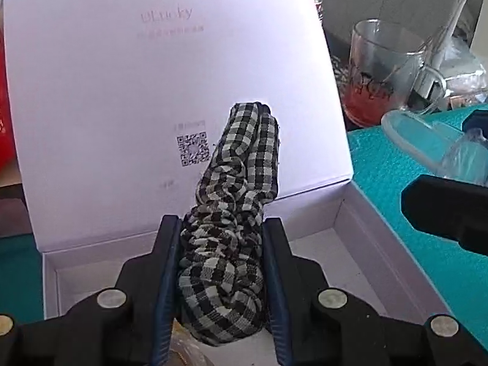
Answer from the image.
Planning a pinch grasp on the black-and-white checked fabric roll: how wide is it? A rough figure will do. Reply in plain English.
That'd be about 2 cm.
